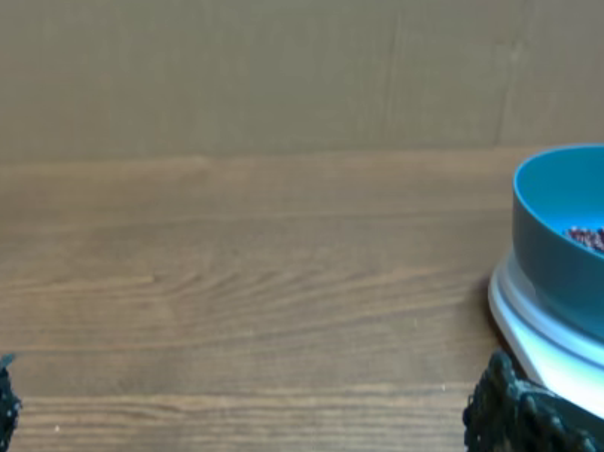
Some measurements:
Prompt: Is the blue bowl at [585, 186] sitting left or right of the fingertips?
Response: Right

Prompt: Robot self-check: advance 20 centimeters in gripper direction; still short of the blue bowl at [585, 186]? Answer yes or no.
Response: Yes

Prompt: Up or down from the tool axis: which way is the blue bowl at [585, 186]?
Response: Down

